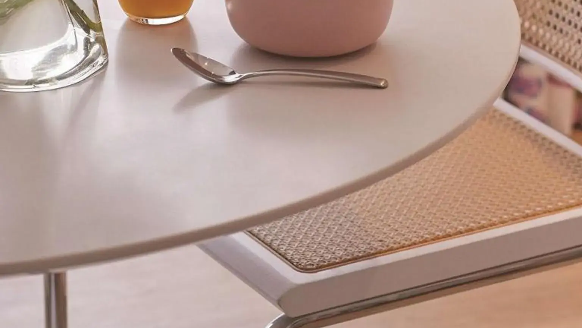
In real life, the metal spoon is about 0.2 metres long.
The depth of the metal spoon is 1.8 metres.
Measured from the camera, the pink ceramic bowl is 1.8 metres away.
